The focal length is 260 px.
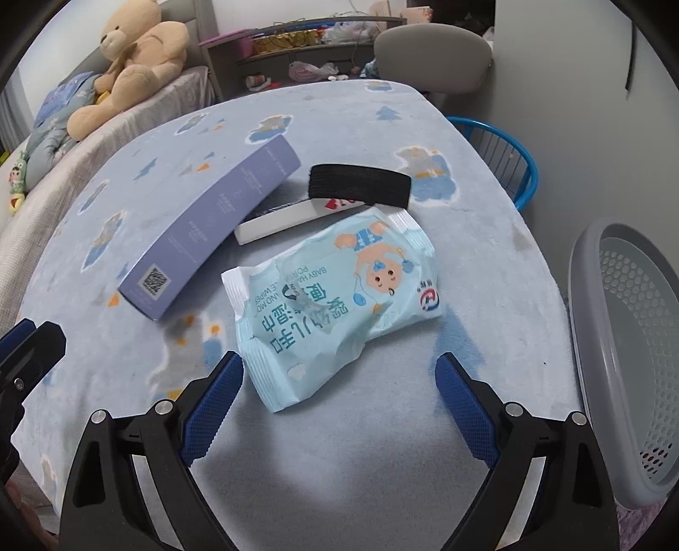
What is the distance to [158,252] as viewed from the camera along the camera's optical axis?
0.379 ft

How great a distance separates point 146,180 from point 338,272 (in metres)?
0.320

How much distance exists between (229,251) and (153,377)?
9.8 centimetres

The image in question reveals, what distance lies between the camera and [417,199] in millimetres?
179

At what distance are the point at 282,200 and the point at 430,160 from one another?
0.451 feet

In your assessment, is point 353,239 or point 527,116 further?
point 527,116

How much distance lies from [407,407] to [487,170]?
218mm

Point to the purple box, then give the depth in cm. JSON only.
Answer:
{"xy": [211, 229], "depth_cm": 13.8}

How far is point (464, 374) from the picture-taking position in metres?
0.090

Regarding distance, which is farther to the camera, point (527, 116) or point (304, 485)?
point (527, 116)

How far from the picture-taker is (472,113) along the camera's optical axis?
27.59 inches

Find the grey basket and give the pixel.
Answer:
(627, 356)

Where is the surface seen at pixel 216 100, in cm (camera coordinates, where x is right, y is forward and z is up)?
(-66.1, 101.9, 98.3)

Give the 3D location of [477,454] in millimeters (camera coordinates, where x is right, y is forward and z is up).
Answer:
(46, 64, -57)

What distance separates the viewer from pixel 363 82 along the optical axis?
0.374m

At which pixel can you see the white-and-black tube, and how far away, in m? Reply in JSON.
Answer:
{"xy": [296, 216], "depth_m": 0.157}

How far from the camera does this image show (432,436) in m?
0.098

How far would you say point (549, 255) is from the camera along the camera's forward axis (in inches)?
19.08

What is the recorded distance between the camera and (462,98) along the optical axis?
731 millimetres

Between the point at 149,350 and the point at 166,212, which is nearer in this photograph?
the point at 149,350
